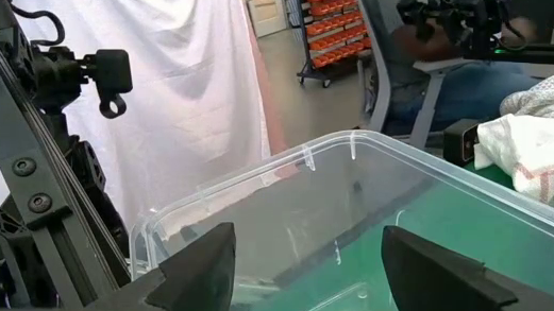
Tell me whether the cloth at pixel (553, 152) sits left of the fingers. -> no
How far from the camera would you say the cloth at pixel (553, 152) is? -> 32.8 cm
